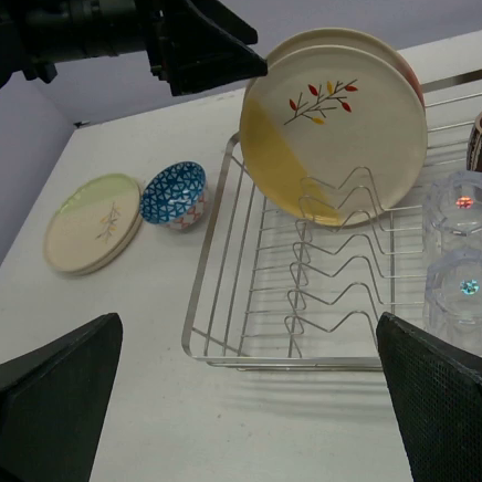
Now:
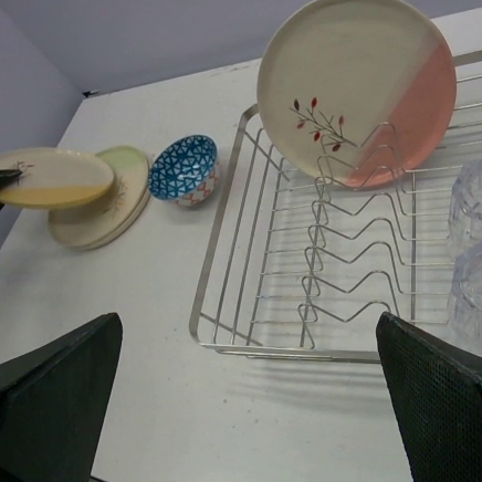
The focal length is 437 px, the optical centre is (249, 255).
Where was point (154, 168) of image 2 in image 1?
[145, 194]
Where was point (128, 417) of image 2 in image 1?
[124, 435]
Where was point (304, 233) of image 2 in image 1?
[289, 250]
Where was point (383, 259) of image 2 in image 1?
[362, 272]
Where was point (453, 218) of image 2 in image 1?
[426, 232]
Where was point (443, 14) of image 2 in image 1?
[414, 45]
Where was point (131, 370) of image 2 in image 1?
[126, 390]
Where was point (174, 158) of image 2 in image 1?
[164, 184]
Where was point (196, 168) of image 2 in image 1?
[185, 193]
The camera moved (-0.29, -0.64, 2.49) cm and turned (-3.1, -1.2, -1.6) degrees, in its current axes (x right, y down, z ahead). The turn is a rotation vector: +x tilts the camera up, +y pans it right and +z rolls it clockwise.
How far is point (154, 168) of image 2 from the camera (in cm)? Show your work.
Same point in image 1: (145, 194)
Lens distortion: small
Without the rotation = (145, 194) rotated by (3.1, 1.2, 1.6) degrees = (156, 167)
Parallax in x = 156 - 154 = 2 px, too small to triangulate
Depth by eye ≈ 64.9 cm
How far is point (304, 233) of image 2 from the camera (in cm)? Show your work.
Same point in image 1: (289, 250)
Lens distortion: small
Without the rotation = (289, 250) rotated by (3.1, 1.2, 1.6) degrees = (299, 228)
Parallax in x = 299 - 304 = -5 px, too small to triangulate
Depth by eye ≈ 53.0 cm
